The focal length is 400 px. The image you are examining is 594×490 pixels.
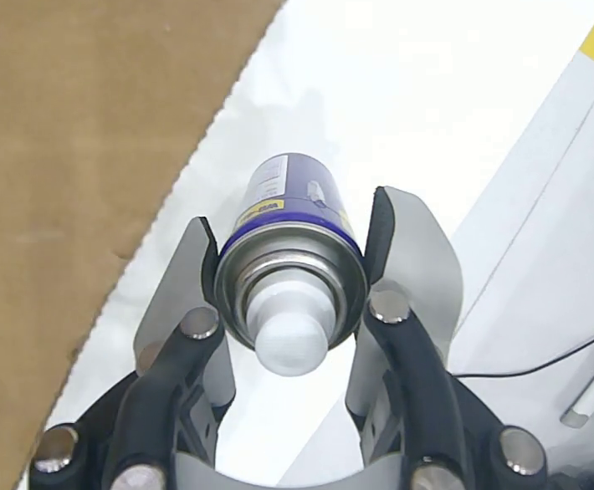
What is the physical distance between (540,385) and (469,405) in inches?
45.83

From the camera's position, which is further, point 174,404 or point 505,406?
point 505,406

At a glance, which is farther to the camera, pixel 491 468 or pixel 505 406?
pixel 505 406

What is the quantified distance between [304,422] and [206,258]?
0.27 metres

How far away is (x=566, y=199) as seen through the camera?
88.0 cm

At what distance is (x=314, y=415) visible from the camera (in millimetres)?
336

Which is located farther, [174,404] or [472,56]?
[472,56]

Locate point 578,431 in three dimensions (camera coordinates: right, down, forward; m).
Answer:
(0.762, 0.516, 1.104)

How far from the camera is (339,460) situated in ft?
3.54

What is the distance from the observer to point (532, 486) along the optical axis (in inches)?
2.68

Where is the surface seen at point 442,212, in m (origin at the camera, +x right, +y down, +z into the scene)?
(0.102, -0.018, 0.284)

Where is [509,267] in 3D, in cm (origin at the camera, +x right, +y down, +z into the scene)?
(48.0, 6.5, 91.6)

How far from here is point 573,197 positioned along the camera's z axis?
0.88 metres

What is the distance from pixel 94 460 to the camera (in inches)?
2.94

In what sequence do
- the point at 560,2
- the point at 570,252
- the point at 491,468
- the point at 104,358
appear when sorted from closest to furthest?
1. the point at 491,468
2. the point at 560,2
3. the point at 104,358
4. the point at 570,252

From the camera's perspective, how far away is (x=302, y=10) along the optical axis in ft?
0.75

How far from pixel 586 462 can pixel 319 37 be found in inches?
56.33

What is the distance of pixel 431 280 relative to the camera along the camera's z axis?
0.337ft

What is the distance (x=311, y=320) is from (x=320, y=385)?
0.25 m

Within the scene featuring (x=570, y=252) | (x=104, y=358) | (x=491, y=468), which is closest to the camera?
(x=491, y=468)

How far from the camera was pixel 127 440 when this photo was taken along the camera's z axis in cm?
7.0
